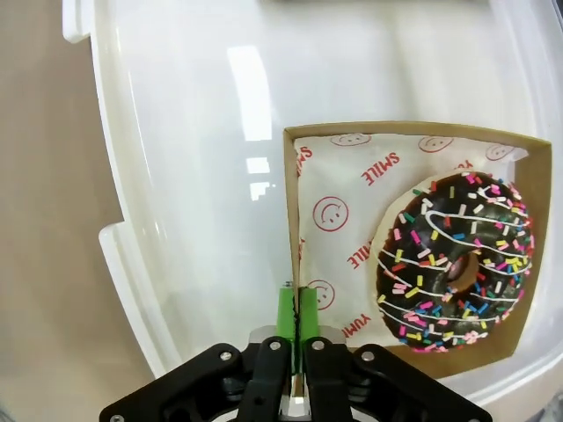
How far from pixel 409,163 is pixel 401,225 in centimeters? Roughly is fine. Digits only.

3

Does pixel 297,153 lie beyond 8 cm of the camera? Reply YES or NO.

YES

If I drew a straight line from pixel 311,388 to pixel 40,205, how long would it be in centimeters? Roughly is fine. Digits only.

19

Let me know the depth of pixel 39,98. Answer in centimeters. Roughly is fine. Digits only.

15

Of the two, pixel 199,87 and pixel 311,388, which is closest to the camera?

pixel 311,388

